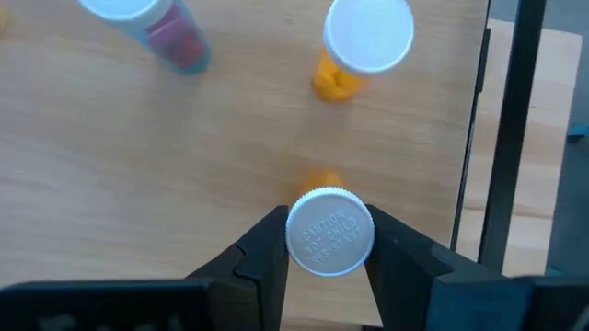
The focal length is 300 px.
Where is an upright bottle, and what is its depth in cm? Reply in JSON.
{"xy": [330, 233], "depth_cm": 8.9}
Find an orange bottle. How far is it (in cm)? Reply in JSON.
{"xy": [354, 50], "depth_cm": 8.6}
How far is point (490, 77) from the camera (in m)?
0.306
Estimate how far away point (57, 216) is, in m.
0.142
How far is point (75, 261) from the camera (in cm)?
14.3
